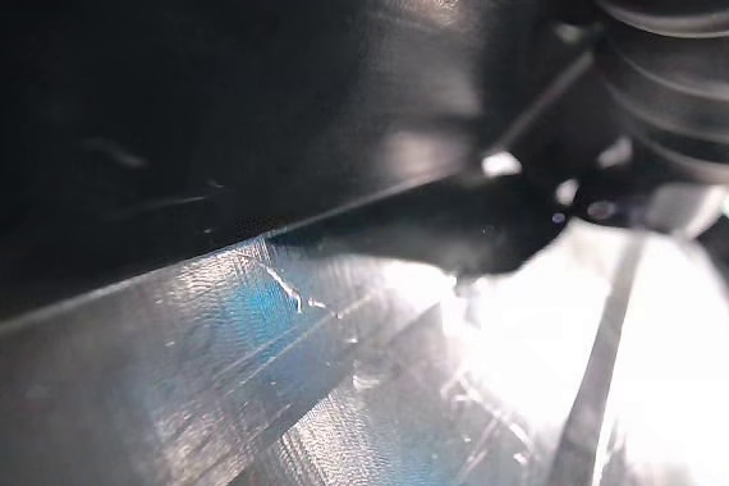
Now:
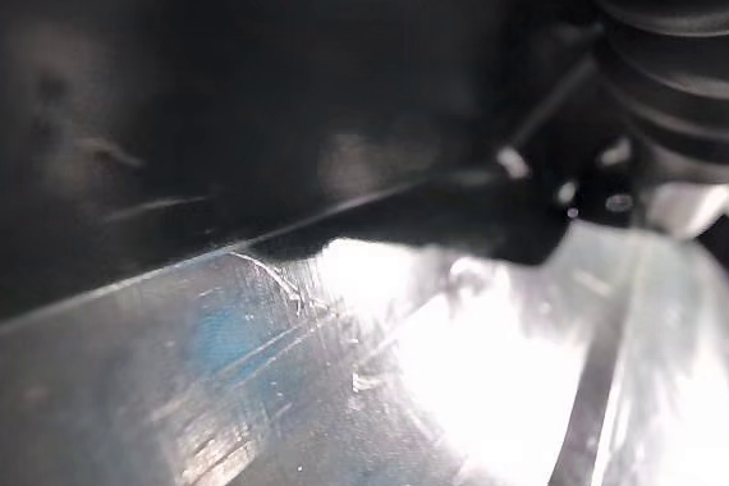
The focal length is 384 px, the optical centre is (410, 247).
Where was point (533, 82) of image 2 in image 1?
on the gripper
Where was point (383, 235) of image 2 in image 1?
moved
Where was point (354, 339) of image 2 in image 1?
moved
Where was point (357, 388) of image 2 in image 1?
moved
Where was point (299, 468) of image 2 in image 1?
moved
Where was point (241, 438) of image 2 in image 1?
moved
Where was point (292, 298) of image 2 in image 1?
moved
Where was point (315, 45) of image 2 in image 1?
on the gripper
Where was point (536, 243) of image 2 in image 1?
on the gripper
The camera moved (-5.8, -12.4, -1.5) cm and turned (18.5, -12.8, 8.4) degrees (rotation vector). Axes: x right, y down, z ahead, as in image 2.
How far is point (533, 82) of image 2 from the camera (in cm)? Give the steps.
Match in image 1: it moves with the camera, so can't triangulate
Depth by eye: about 9.9 cm
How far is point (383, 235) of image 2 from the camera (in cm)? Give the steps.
Match in image 1: it moved, so can't triangulate
Depth by eye: about 9.2 cm
